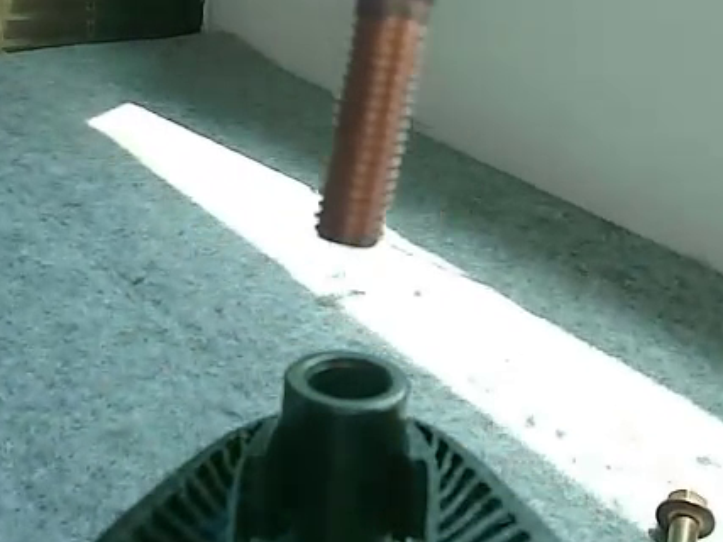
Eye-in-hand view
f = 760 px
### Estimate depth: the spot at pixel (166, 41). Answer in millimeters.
Depth: 719mm.

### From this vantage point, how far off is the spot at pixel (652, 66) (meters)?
I'd say 0.465m.

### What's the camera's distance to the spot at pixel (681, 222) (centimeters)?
The spot at pixel (681, 222) sits about 47.9cm away.

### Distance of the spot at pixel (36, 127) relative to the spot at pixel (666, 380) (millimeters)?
Roughly 422mm in a straight line.

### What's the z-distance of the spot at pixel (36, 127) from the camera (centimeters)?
Around 51.9cm.

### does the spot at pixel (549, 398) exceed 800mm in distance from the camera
nope

